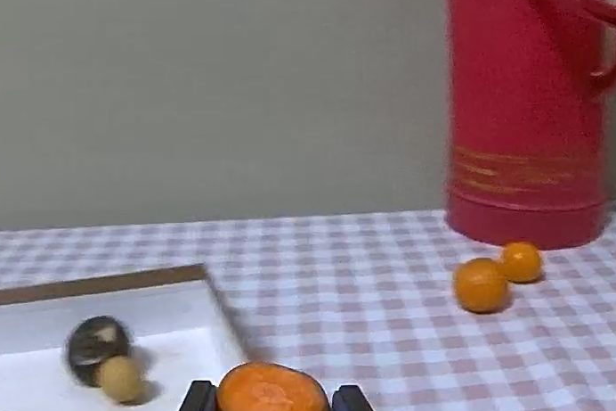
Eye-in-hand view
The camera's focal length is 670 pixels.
### Does the small orange fruit at (482, 290) surpass 3 inches in width?
[a] Yes
[b] No
b

